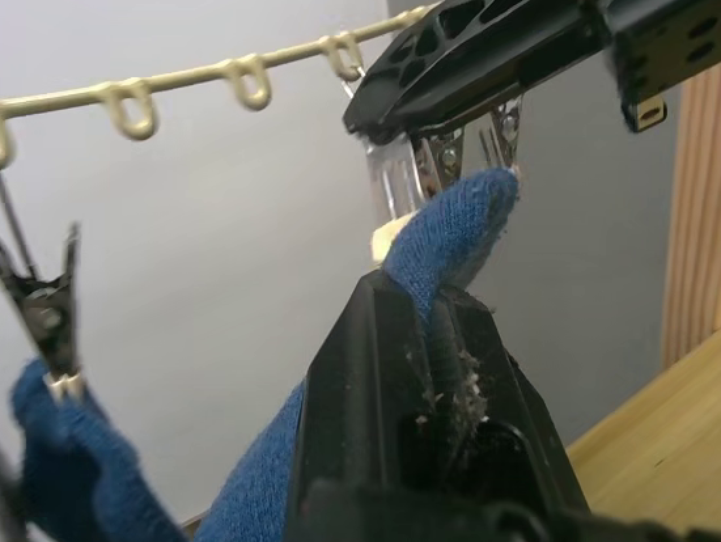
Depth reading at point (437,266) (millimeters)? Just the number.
89
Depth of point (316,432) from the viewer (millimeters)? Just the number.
63
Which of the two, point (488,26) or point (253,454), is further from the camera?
point (488,26)
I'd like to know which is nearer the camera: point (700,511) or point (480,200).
point (480,200)
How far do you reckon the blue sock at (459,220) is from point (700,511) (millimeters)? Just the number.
302
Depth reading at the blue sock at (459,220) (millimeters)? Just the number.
94
